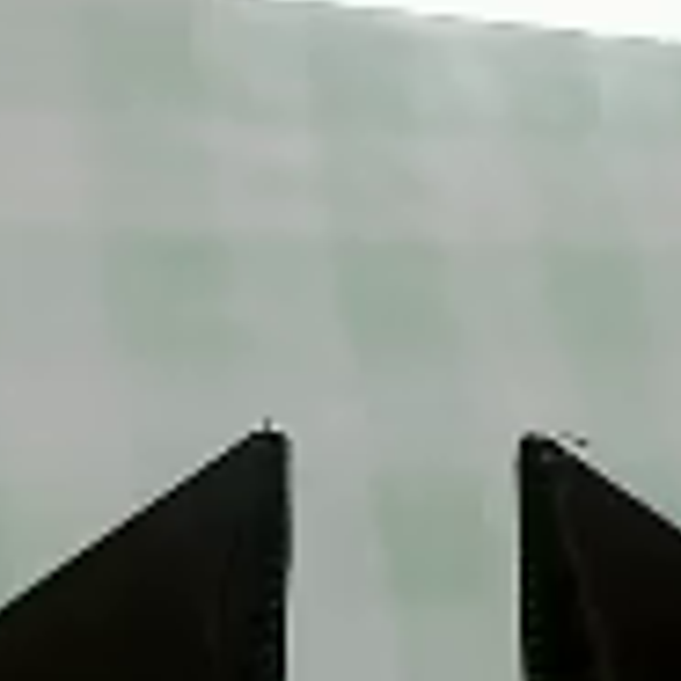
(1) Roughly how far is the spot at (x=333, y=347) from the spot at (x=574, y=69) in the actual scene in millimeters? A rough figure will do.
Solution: Somewhere around 153 millimeters.
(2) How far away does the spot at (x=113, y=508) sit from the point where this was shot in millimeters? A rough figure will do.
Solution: That's 497 millimeters.
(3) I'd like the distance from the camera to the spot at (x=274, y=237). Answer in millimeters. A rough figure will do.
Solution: Around 547 millimeters.
